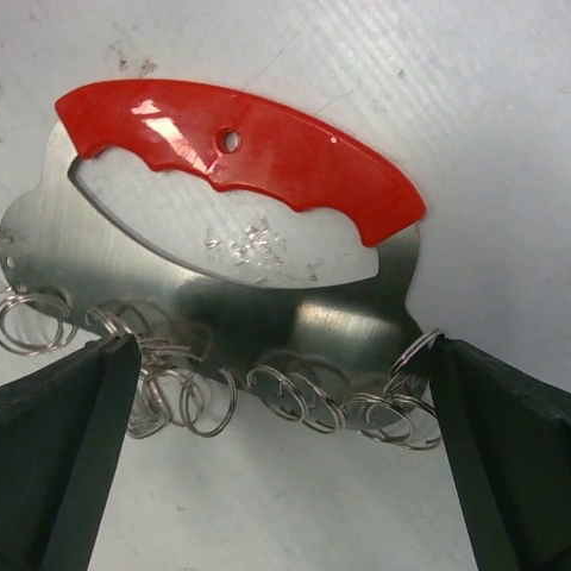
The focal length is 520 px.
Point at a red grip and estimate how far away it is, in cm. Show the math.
Position in the image: (168, 119)
Edges: (67, 95), (425, 206)
Span in pixels = √((425 − 67)² + (206 − 95)²) = 375 px
Actual span ≈ 11.5 cm
Distance = focal length × actual span ÷ span in pixels = 520 × 11.5 ÷ 375 = 15.9 cm
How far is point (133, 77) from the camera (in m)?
0.158
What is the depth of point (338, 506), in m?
0.170
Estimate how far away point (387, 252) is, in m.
0.148
